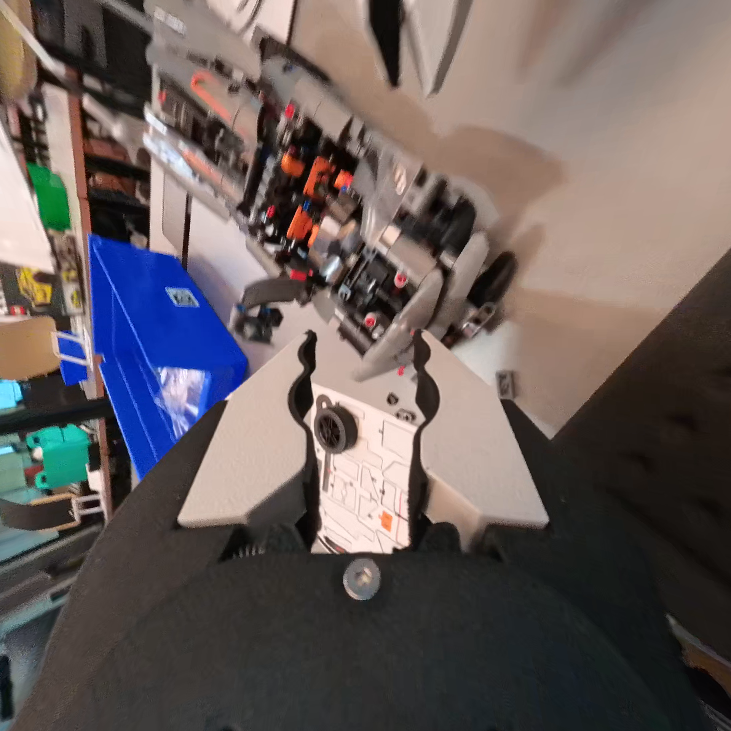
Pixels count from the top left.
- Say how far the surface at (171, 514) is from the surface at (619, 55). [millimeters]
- 222 millimeters
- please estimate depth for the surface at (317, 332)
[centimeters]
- 28.0 centimeters
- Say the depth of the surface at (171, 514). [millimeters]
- 62 millimeters
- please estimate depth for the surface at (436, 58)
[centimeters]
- 10.3 centimeters
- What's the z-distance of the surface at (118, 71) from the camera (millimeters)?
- 878 millimeters
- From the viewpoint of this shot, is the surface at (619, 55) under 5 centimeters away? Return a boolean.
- false
